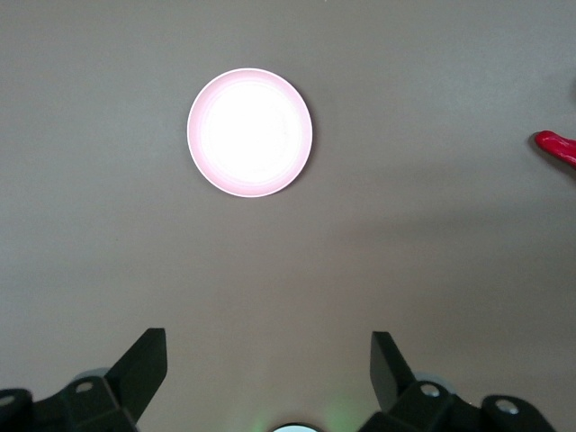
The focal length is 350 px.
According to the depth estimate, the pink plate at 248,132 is 22.1 inches from the camera.
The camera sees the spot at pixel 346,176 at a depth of 22.7 inches.
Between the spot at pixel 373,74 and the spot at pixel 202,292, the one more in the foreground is the spot at pixel 373,74.
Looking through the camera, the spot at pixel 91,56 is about 21.8 inches away.
